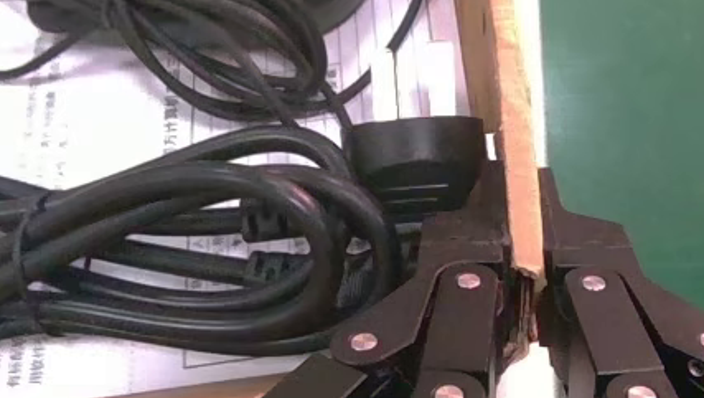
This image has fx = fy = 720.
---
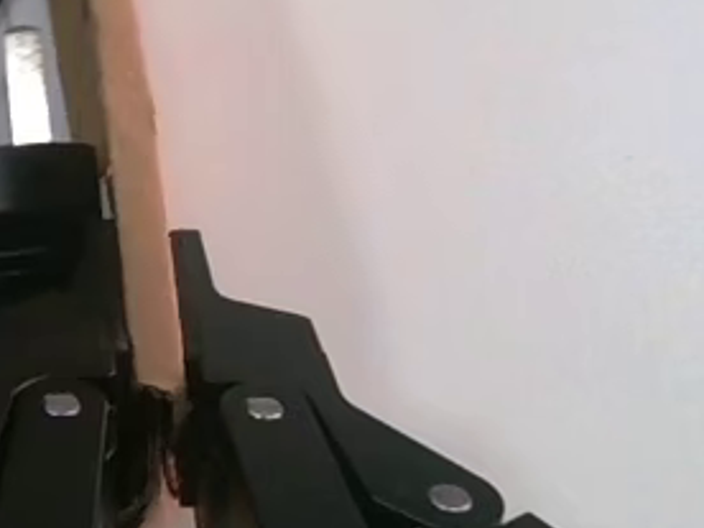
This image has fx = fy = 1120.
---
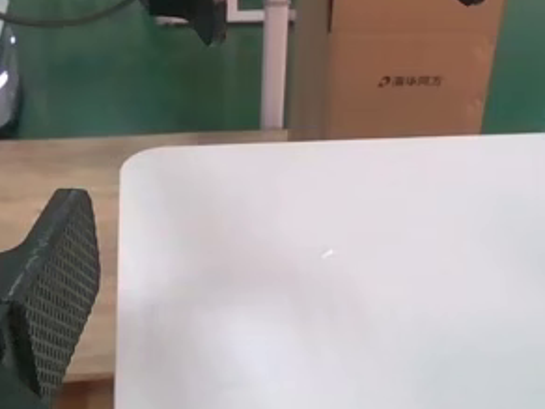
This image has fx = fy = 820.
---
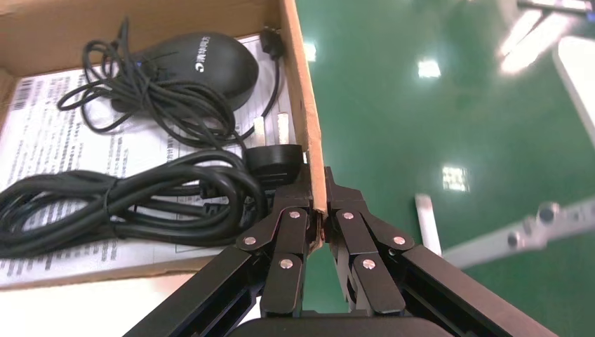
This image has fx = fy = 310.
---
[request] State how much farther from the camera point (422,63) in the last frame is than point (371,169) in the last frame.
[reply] 22.3 cm
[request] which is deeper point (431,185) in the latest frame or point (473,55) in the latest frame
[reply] Point (473,55) in the latest frame
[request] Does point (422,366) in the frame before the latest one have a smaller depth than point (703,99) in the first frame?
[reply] Yes
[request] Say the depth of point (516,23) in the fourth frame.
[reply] 147.8 cm
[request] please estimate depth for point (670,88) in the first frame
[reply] 86.2 cm
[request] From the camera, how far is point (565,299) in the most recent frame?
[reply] 98.8 cm
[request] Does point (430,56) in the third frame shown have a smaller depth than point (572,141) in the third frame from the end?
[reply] No
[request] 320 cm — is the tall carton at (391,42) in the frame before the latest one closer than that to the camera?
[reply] Yes
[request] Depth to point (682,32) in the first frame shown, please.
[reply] 88.6 cm
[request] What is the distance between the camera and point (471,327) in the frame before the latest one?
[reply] 67.6 cm
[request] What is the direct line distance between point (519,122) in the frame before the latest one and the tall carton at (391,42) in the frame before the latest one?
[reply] 159.0 cm
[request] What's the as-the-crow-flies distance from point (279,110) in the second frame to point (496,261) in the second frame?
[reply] 4.9 cm
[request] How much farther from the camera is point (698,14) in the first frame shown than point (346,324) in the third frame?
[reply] 20.8 cm
